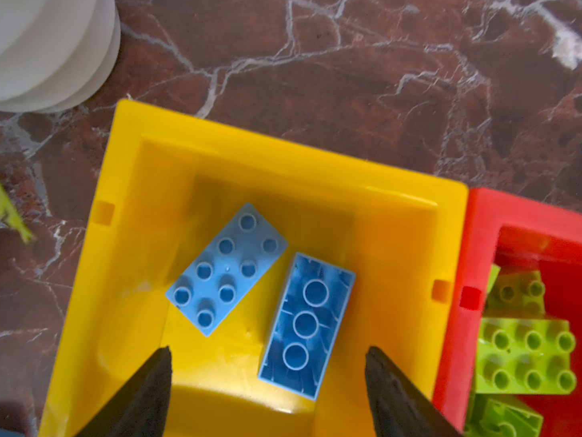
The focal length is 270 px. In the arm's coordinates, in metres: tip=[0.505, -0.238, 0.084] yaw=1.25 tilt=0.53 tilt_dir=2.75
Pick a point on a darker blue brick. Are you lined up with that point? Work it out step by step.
Darker blue brick: at (307, 325)
Where the gripper would land: (260, 308)
Error right in the image ≈ 0.024 m
Error up in the image ≈ -0.003 m
Image right, in the arm's axes = (cos(yaw), sin(yaw)) = (cos(1.25), sin(1.25)) = (0.315, 0.949)
Image up, in the arm's axes = (-sin(yaw), cos(yaw)) = (-0.949, 0.315)
Move = error right × image right + error up × image up = 0.024 × (0.315, 0.949) + (-0.003) × (-0.949, 0.315) = (0.010, 0.022) m
Target = tip + move = (0.505, -0.238) + (0.010, 0.022) = (0.515, -0.216) m
Distance to move = √(0.010² + 0.022²) = 0.024 m
Lined up (within 0.02 m)? 0.024 ≥ 0.02, so no
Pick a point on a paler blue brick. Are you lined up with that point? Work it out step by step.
Paler blue brick: at (226, 269)
Where the gripper would land: (260, 308)
Error right in the image ≈ -0.018 m
Error up in the image ≈ 0.025 m
Image right, in the arm's axes = (cos(yaw), sin(yaw)) = (cos(1.25), sin(1.25)) = (0.315, 0.949)
Image up, in the arm's axes = (-sin(yaw), cos(yaw)) = (-0.949, 0.315)
Move = error right × image right + error up × image up = -0.018 × (0.315, 0.949) + 0.025 × (-0.949, 0.315) = (-0.029, -0.009) m
Target = tip + move = (0.505, -0.238) + (-0.029, -0.009) = (0.476, -0.247) m
Distance to move = √((-0.029)² + (-0.009)²) = 0.030 m
Lined up (within 0.02 m)? 0.030 ≥ 0.02, so no
